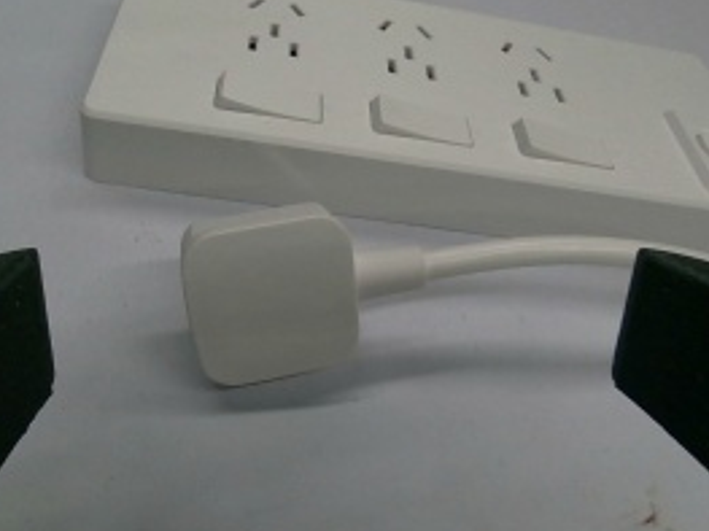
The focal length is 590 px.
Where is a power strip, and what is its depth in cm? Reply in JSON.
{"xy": [287, 92], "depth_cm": 16.7}
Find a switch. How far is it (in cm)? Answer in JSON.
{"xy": [403, 119], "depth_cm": 16.7}
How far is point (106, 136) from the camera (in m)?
0.157
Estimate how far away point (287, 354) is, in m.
0.129
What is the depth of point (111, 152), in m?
0.161
